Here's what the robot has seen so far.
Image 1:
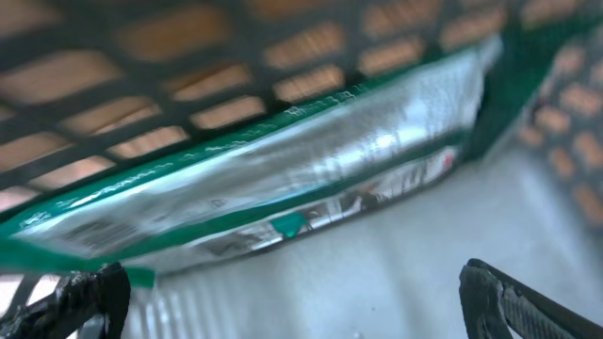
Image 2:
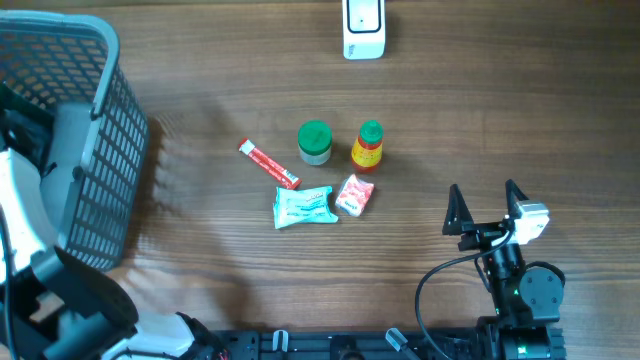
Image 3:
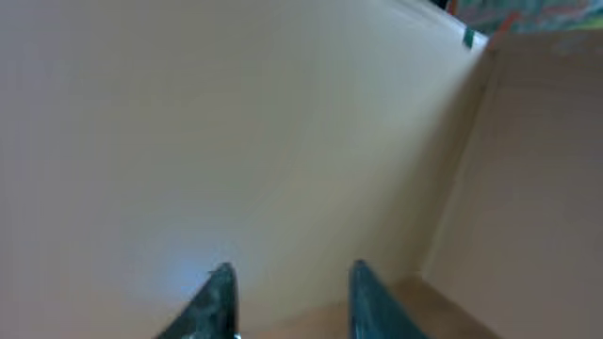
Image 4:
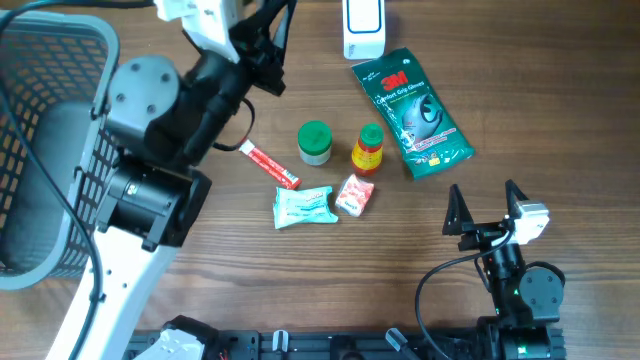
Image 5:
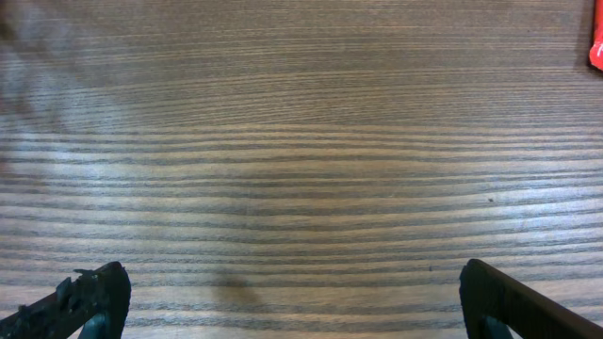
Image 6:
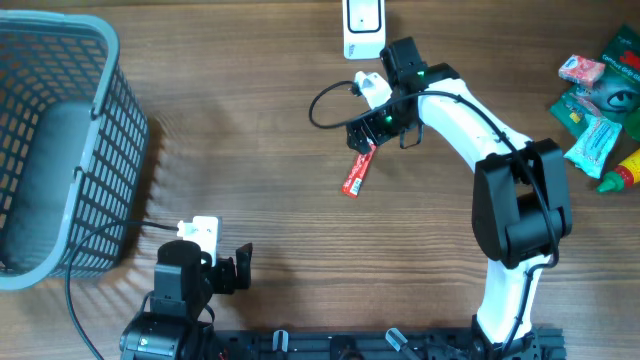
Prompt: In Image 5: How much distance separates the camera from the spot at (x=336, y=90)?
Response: Approximately 195 mm.

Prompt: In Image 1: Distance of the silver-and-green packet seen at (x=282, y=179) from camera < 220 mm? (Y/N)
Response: Y

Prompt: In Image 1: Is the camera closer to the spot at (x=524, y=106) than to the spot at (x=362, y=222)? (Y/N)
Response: Y

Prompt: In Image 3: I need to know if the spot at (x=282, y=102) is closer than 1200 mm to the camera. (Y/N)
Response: Y

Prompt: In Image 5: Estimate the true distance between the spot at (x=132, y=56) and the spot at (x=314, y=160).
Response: Roughly 130 mm.

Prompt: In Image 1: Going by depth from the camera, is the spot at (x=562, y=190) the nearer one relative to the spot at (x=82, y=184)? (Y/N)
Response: N

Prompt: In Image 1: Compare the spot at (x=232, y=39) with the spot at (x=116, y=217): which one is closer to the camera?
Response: The spot at (x=232, y=39) is closest.

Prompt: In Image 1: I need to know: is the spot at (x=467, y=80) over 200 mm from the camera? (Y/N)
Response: N

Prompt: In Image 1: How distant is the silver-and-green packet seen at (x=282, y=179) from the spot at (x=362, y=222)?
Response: It's about 111 mm.

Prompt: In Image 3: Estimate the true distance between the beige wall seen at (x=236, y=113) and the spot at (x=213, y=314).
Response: My estimate is 438 mm.

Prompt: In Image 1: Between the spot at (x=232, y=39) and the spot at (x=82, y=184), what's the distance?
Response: Approximately 95 mm.

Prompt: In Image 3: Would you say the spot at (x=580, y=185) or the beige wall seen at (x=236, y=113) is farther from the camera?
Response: It would be the spot at (x=580, y=185).

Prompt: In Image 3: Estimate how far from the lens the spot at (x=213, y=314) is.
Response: About 66 mm from the camera.

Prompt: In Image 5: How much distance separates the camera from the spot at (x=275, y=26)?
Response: The depth is 203 mm.

